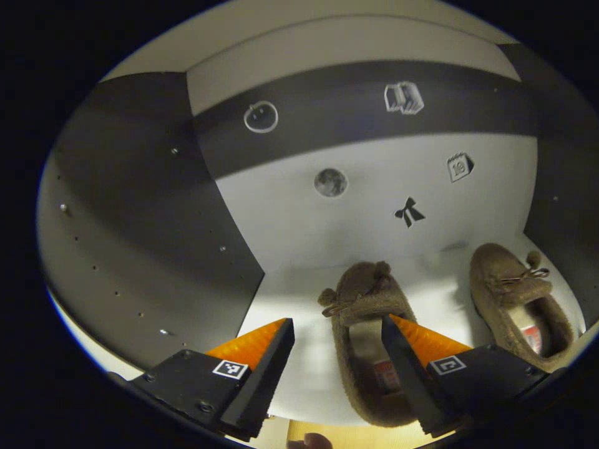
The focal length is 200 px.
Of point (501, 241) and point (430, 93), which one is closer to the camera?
point (430, 93)

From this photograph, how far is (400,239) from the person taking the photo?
263 mm

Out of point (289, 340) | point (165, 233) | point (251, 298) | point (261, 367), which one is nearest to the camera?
point (261, 367)

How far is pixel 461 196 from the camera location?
204mm

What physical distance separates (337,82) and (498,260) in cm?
29.1

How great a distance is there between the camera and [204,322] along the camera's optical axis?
19.1cm

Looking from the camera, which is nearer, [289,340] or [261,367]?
[261,367]

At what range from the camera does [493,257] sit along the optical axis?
140mm

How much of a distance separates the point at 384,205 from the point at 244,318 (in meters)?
0.274

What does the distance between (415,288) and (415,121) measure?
244mm

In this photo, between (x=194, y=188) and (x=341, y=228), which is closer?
(x=194, y=188)

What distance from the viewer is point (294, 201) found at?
10.28 inches

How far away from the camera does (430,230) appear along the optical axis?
24.4 centimetres

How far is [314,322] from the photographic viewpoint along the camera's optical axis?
0.763 ft

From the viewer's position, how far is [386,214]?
245 millimetres

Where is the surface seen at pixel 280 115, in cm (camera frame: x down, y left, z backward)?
(-14.3, 2.8, -20.1)

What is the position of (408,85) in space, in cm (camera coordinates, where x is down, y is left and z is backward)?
(-18.2, -11.1, -14.7)

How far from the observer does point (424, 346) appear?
2.94 inches

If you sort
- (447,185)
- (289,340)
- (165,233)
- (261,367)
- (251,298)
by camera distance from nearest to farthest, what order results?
(261,367) → (289,340) → (165,233) → (447,185) → (251,298)

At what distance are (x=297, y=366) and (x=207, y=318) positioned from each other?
0.123 meters

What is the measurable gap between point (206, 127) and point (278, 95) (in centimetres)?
10.8

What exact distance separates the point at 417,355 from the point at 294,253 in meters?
0.255

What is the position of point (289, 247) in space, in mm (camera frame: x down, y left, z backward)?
(40, 16, -307)
